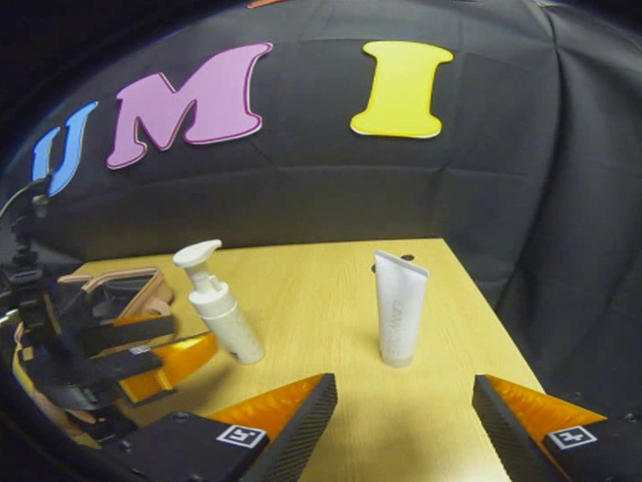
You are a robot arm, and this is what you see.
Work out how far the pump bottle @ 218,304 is from the camera's viewpoint.
27.3 centimeters
Work out how far the tube @ 400,309 is from the camera's viewpoint.
24.4 centimeters
Work out how far pixel 540,114 is from the camera's viewpoint.
42.9 centimeters
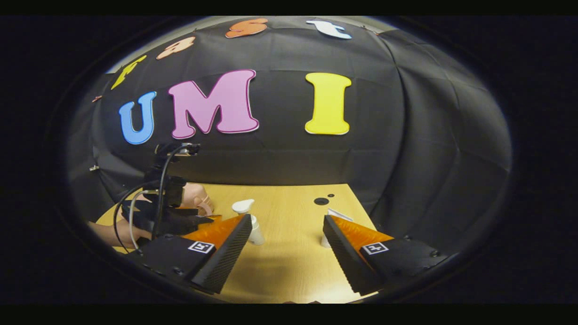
Work out how far the suitcase @ 194,195 is from the camera's viewpoint.
38.4 centimeters
Work out how far the pump bottle @ 256,234 is from the camera's viewpoint.
31.0 centimeters
Work out how far pixel 393,157 is from the camera's viewpoint.
60.3 centimeters
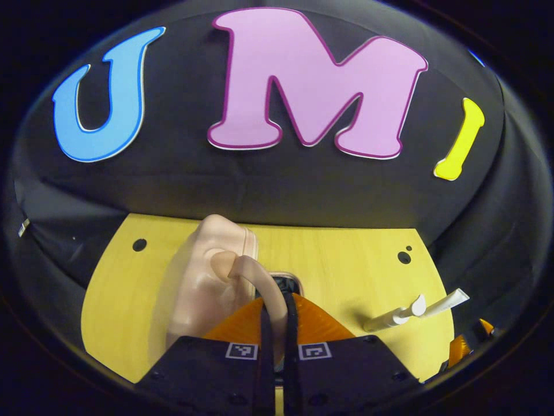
Work out how far pixel 271,262 is from the camera's viewpoint.
48.0 centimeters
Work out how far the pump bottle @ 392,318 is from the camera's viewpoint.
24.2 centimeters
Work out how far pixel 383,277 is from the camera's viewpoint.
44.0 centimeters
